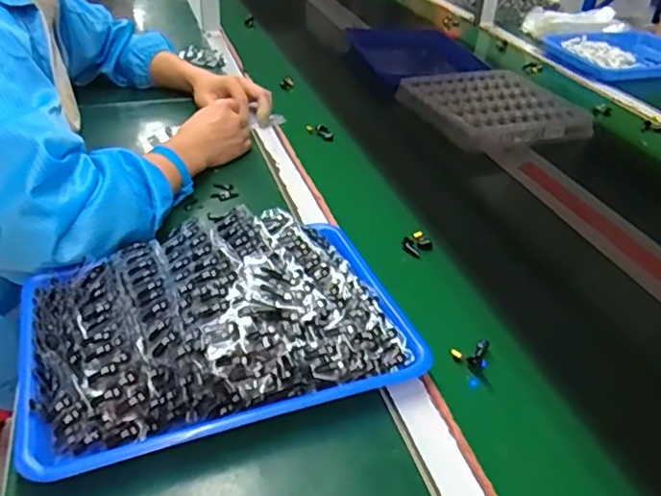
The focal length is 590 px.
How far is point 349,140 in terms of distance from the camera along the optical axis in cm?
116.2

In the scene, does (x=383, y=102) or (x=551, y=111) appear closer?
(x=551, y=111)

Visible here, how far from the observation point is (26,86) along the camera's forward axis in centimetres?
62.4

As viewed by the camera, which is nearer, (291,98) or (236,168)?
(236,168)

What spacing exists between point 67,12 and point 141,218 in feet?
1.743

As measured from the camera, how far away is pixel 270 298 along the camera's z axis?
47.0cm

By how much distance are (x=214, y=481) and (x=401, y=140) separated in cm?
83.3

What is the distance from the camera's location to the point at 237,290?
49.3 centimetres

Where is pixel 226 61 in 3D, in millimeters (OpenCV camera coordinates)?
(-213, -382, 1200)

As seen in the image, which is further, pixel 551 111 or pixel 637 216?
pixel 637 216

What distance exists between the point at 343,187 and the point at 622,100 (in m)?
0.566

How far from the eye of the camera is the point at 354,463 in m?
0.465

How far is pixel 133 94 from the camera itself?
1033mm

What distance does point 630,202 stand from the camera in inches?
76.90

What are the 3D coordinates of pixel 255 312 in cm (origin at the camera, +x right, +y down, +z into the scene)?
(-6.0, 5.2, 46.9)

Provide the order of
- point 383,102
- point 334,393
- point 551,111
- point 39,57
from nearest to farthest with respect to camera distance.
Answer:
point 334,393 → point 39,57 → point 551,111 → point 383,102

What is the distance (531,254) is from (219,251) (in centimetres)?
74.0

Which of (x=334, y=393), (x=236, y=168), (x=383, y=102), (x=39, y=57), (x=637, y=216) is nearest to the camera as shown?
(x=334, y=393)

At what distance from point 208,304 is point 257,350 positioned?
0.192ft

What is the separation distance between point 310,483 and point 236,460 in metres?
0.062

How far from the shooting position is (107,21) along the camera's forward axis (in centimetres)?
104.1

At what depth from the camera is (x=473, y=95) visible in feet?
3.389

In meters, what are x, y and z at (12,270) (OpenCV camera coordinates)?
(-0.328, 0.023, 0.604)
